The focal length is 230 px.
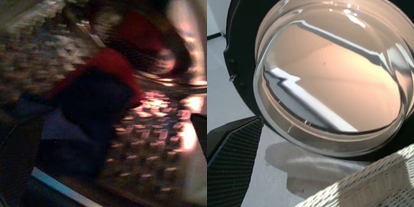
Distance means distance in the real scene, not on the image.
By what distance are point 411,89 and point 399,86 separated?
3.6 cm

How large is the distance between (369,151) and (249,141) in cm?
29.8

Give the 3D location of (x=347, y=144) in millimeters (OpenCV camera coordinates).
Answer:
(61, 68, 371)

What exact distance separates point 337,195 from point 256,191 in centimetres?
53.1

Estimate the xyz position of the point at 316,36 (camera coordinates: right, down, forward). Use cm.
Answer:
(0.8, -9.0, 30.2)

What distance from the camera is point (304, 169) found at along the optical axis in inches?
30.04

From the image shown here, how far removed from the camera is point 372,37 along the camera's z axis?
289mm

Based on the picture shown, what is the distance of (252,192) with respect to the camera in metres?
0.736

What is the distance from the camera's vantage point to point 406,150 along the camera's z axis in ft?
1.056

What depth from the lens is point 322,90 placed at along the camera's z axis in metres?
0.339

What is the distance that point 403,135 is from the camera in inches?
16.74

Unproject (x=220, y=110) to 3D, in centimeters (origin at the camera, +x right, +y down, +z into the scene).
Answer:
(-41.0, 3.3, 108.1)

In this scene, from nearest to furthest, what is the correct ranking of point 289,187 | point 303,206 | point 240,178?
point 240,178, point 303,206, point 289,187

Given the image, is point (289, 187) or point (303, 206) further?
point (289, 187)

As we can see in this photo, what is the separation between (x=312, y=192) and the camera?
69.8cm

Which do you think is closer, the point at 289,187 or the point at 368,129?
the point at 368,129

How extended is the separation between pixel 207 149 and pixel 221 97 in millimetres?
1145

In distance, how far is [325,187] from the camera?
2.299 feet

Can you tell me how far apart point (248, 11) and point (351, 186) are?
11.57 inches

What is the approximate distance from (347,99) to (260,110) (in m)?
0.147

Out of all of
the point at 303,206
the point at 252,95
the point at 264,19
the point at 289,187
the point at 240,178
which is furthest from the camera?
the point at 289,187

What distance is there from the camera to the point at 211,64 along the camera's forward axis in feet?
4.573

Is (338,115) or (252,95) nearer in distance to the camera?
(338,115)
